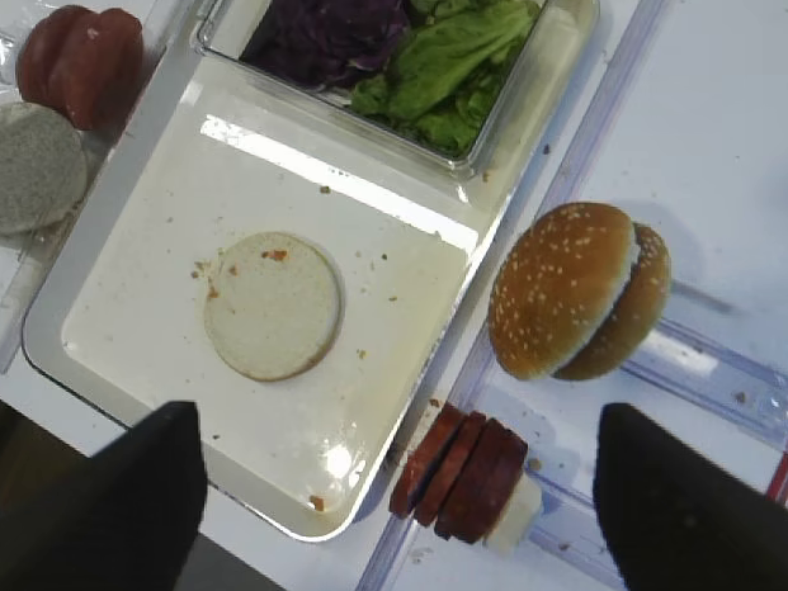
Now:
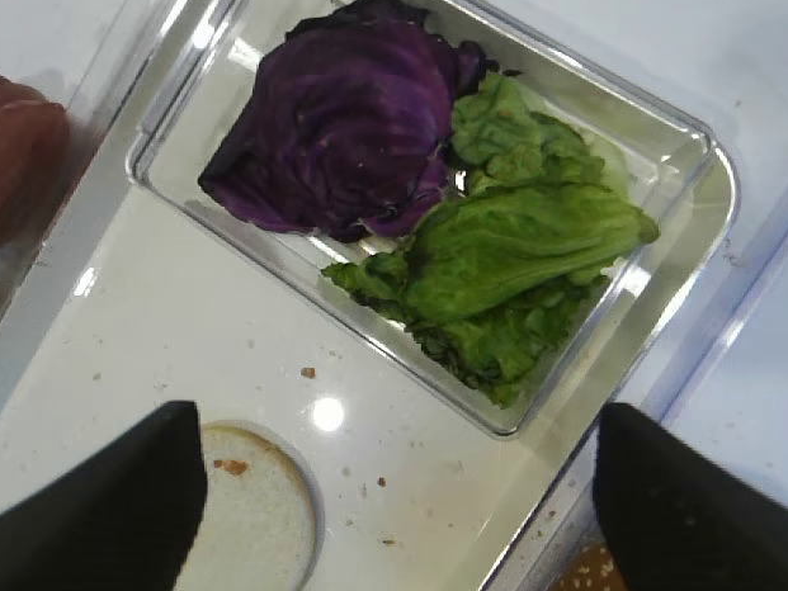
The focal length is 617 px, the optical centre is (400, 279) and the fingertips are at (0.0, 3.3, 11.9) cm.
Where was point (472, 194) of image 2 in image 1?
[425, 27]
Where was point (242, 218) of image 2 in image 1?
[274, 78]
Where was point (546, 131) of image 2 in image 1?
out of view
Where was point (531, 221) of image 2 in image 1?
[463, 30]
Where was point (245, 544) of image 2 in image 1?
[289, 307]
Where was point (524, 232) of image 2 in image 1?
[459, 37]
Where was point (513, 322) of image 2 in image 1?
[461, 109]
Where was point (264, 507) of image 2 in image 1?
[300, 280]
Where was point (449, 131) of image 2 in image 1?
out of view
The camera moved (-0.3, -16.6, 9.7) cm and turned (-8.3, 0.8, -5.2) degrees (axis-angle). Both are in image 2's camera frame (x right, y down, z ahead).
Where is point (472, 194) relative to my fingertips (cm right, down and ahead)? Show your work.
In image 1: (425, 27)
Lens distortion: small
Without the rotation = (425, 27) rotated by (8.3, -0.8, 5.2) degrees = (447, -81)
Parallax in y = -81 - 194 = -275 px
Pixels from centre = -81 - 279 = -360 px
Depth = (focal length · move down - pixels from centre · move ahead) / parallax = (617 · (-16.6) - (-360) · 9.7) / (-275) = (-10242.2 - (-3492)) / (-275) = -6750.2 / (-275) = 24.5 cm
Right of the camera = (x - centre x) · depth / focal length = (472 - 400) · 24.5 / 617 = 2.9 cm
Down from the camera = (y - centre y) · depth / focal length = (194 - 279) · 24.5 / 617 = -3.4 cm
Offset = (right, down, depth) - fingertips = (2.9, -3.4, 24.5) - (0.0, 3.3, 11.9) = (2.9, -6.7, 12.6) cm
Between the fingers? no
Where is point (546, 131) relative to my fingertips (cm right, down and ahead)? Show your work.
In image 1: out of view, so can't triangulate
Depth ≈ 24.5 cm
Right of the camera = (x - centre x) · depth / focal length = (546 - 400) · 24.5 / 617 = 5.8 cm
Down from the camera = (y - centre y) · depth / focal length = (131 - 279) · 24.5 / 617 = -5.9 cm
Offset = (right, down, depth) - fingertips = (5.8, -5.9, 24.5) - (0.0, 3.3, 11.9) = (5.8, -9.2, 12.6) cm
Between the fingers? no
